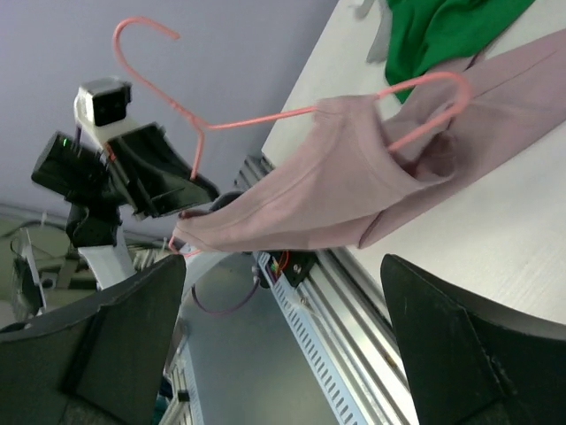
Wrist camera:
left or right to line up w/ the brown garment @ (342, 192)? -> right
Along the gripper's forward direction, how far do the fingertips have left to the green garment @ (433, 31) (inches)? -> about 14.7 inches
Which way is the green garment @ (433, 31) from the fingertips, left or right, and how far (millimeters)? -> 188 millimeters right
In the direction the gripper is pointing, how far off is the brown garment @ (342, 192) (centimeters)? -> about 13.7 centimeters
